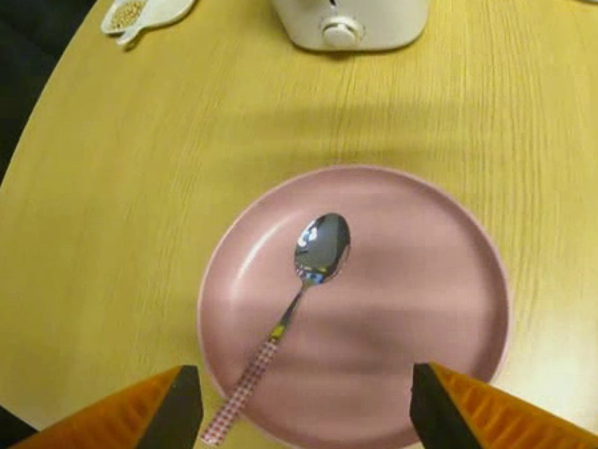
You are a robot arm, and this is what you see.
Could you estimate how far the spot at (x=157, y=93) is from the camera? Answer: 16.4 inches.
What is the Euclidean distance between the spot at (x=593, y=279) and the spoon near (x=287, y=320)? Answer: 8.1 inches.
I'd like to know the distance between the spot at (x=84, y=311) and the spot at (x=517, y=212). Answer: 14.3 inches.
Estimate the camera's range to the spoon near (x=287, y=320). Answer: 11.2 inches.
Depth to the spot at (x=593, y=279), please. Answer: 9.2 inches.
Please identify which of the spot at (x=580, y=177) and the spot at (x=84, y=311) is nearest the camera. Answer: The spot at (x=580, y=177).
